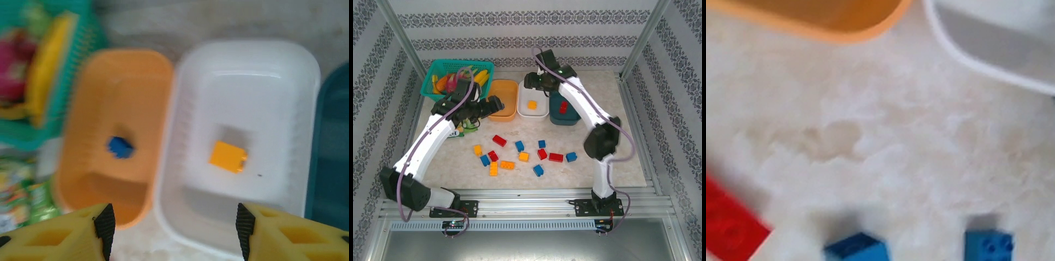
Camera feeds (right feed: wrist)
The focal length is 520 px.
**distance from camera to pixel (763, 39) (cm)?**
31.9

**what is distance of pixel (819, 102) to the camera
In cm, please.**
33.7

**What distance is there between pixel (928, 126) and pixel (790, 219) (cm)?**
11.6

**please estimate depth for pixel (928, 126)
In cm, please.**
37.6

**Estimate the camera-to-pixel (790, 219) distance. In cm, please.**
33.2

